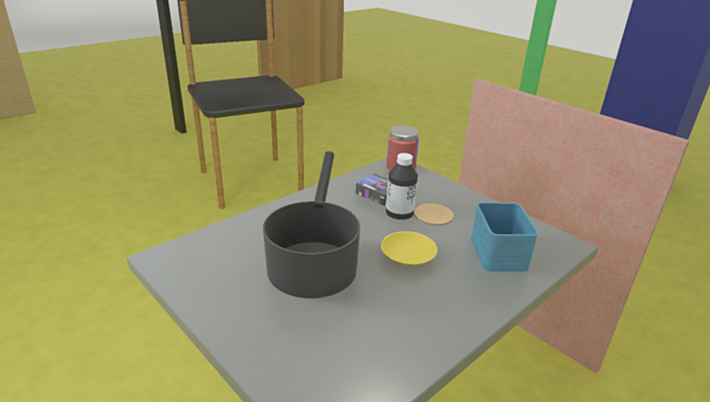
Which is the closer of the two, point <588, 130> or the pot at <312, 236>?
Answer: The nearer one is the pot at <312, 236>.
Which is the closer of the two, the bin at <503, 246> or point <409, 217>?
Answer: The nearer one is the bin at <503, 246>.
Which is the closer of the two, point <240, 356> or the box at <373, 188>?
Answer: The nearer one is point <240, 356>.
